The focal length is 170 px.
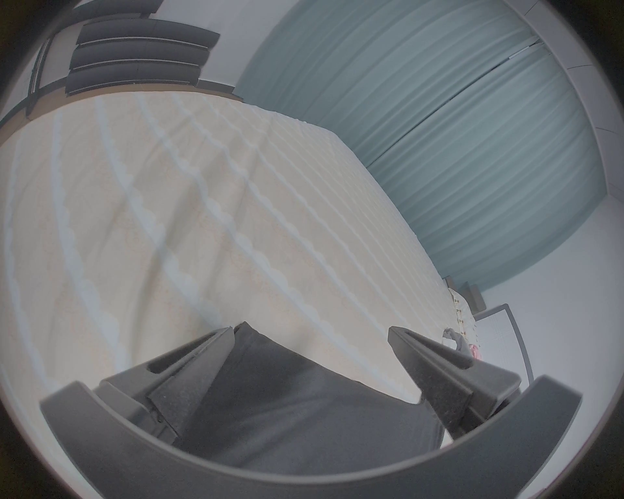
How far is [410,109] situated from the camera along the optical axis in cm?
89.7

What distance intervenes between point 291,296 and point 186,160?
8.66 inches

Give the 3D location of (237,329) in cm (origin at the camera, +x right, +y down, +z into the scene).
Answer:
(-6.3, 6.8, 12.8)

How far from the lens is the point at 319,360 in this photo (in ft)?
0.55

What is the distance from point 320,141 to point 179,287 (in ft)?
2.39

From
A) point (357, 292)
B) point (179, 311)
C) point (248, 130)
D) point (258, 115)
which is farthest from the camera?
point (258, 115)

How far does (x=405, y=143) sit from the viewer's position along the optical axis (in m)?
1.03

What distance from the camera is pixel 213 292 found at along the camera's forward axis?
0.13 meters

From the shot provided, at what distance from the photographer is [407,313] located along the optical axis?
37.1 cm

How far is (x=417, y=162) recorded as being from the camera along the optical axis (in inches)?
42.00

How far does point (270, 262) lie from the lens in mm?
190

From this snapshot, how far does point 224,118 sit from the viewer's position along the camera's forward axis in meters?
0.28

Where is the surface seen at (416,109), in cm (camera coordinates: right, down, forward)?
(76.9, -101.7, 87.7)

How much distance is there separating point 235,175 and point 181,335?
209 millimetres

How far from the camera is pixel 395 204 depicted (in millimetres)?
1288

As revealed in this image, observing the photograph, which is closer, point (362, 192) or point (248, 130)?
point (248, 130)

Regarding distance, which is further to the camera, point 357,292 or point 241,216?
point 357,292

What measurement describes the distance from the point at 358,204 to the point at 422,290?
40.7 centimetres

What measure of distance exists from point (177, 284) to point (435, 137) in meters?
1.56

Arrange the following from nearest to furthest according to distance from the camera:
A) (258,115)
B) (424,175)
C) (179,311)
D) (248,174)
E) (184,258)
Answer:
(179,311)
(184,258)
(248,174)
(258,115)
(424,175)

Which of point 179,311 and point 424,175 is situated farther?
point 424,175

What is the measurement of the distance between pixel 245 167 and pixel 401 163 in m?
1.30

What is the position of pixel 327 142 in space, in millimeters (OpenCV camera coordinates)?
(72, -485, 688)
